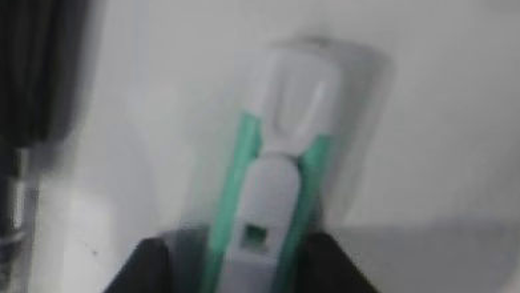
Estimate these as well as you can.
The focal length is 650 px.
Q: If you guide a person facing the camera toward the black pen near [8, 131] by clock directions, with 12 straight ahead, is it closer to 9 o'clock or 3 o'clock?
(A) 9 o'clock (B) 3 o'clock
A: B
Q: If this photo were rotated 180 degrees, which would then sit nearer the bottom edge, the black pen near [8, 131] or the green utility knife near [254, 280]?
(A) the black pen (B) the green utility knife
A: A
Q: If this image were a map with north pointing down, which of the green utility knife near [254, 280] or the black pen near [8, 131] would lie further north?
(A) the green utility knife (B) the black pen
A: A
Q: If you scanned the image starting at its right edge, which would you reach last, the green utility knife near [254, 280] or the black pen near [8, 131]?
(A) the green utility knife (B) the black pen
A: B
